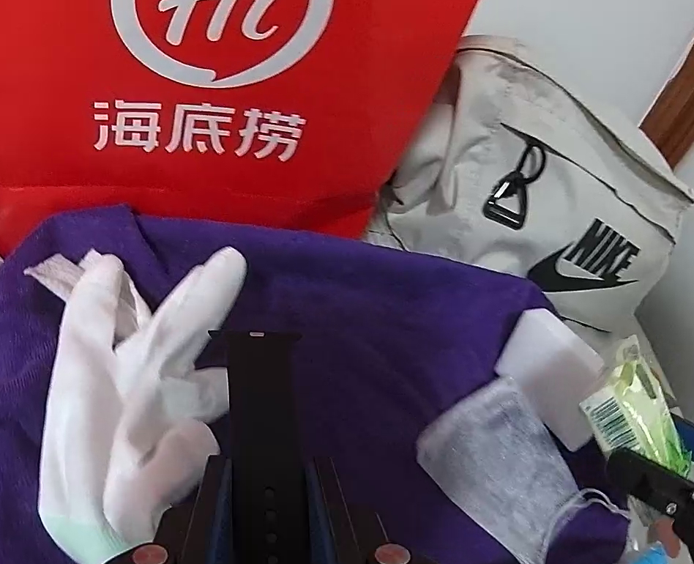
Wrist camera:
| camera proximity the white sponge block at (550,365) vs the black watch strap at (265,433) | the black watch strap |
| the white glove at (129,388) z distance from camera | 6.0 in |
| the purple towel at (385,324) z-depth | 11.0 in |
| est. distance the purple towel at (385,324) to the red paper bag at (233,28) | 7.4 in |
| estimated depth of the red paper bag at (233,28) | 6.2 in |
